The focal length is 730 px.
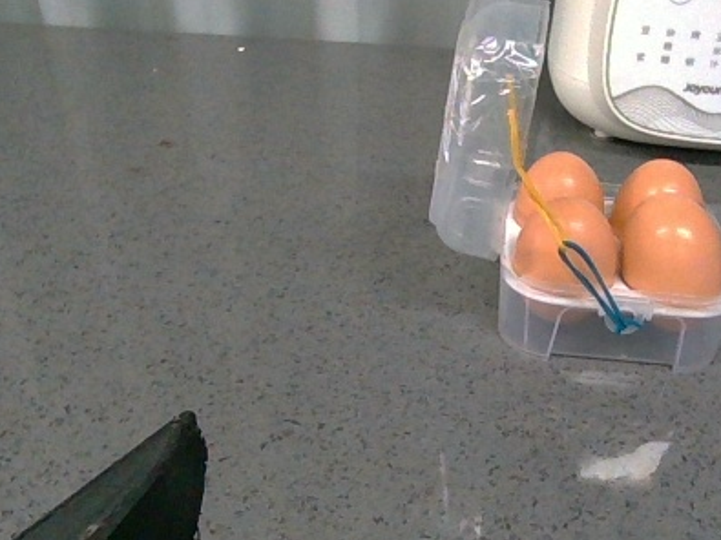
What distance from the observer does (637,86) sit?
0.45 metres

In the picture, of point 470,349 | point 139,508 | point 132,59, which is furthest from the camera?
point 132,59

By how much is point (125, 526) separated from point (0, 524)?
0.18 m

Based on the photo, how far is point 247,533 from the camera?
227mm

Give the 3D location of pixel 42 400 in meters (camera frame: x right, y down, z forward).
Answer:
(-0.118, 0.049, 0.283)

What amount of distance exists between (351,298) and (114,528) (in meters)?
0.26

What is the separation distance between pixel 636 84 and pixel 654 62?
0.056 feet

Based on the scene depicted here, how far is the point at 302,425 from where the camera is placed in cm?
26.7

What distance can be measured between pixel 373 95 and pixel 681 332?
38.3 cm

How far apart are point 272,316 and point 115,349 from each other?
0.214ft

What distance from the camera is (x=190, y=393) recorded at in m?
0.28

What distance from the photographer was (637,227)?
0.28 meters

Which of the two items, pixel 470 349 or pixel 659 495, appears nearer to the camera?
pixel 659 495

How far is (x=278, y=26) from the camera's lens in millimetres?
752

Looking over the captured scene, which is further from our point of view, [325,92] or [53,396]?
[325,92]

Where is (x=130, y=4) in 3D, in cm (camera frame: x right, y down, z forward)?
(-22.9, -26.6, 76.2)

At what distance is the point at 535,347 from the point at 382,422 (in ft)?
0.25

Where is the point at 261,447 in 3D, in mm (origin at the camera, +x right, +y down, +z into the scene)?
(-34, 62, 258)

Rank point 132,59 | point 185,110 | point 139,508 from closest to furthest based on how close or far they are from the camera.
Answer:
1. point 139,508
2. point 185,110
3. point 132,59

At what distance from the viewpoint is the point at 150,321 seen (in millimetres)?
325

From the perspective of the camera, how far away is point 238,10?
0.75 meters

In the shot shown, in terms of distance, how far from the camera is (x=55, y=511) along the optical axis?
0.08 metres

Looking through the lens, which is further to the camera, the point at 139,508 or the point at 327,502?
the point at 327,502
